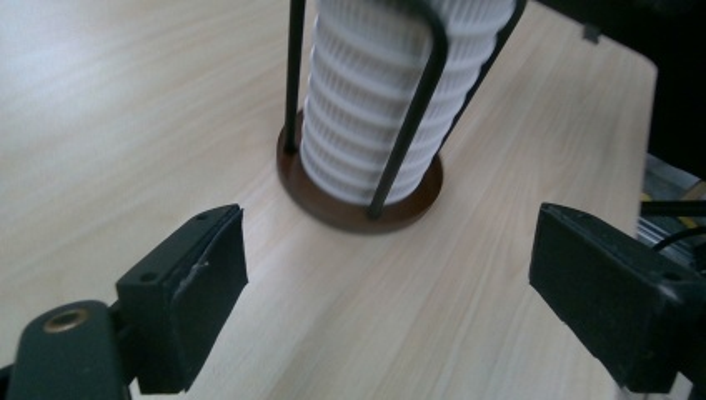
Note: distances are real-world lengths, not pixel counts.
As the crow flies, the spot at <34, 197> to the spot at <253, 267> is 0.115 metres.
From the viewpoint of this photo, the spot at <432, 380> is 0.171 metres away.
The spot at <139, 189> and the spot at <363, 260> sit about 0.128 metres from each other.
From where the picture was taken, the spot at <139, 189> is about 0.194 metres away.
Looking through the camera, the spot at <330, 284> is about 0.188 metres away.
